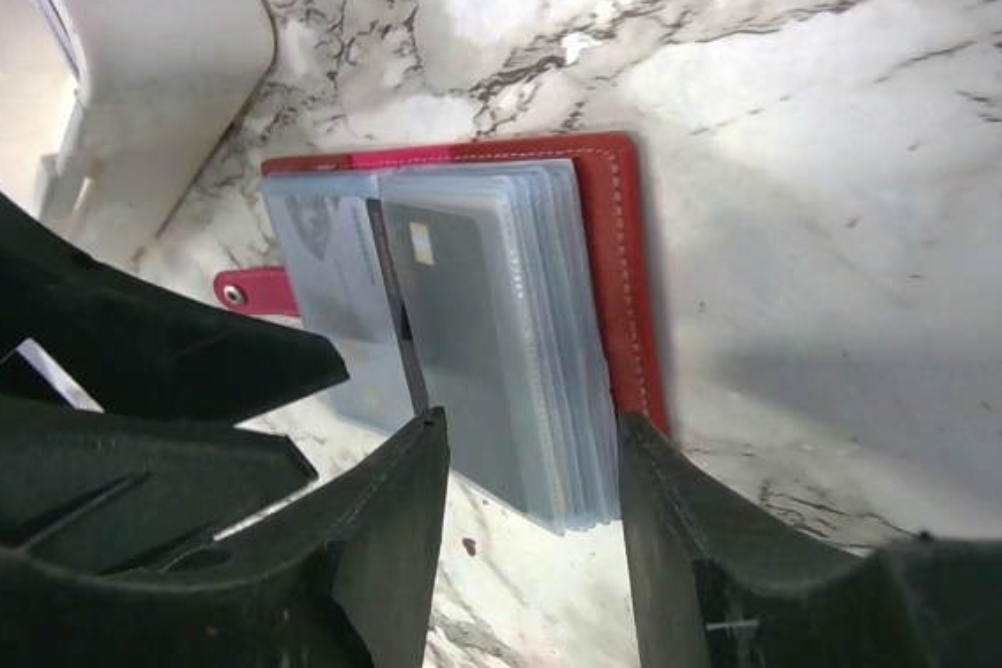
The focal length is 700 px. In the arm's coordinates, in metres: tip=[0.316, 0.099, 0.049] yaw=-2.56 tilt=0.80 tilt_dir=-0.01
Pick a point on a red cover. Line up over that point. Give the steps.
Red cover: at (607, 161)
Spot straight below the gripper: (603, 378)
Offset right in the image ≈ -0.003 m
Offset up in the image ≈ 0.051 m
Image right, in the arm's axes = (cos(yaw), sin(yaw)) = (cos(-2.56), sin(-2.56)) = (-0.836, -0.549)
Image up, in the arm's axes = (-sin(yaw), cos(yaw)) = (0.549, -0.836)
Move = offset right · image right + offset up · image up = -0.003 · (-0.836, -0.549) + 0.051 · (0.549, -0.836) = (0.031, -0.041) m
Target = tip + move = (0.316, 0.099) + (0.031, -0.041) = (0.347, 0.058) m
Length of the move = √(0.031² + (-0.041)²) = 0.051 m
Lined up to begin with (within 0.02 m)? 0.051 ≥ 0.02, so no
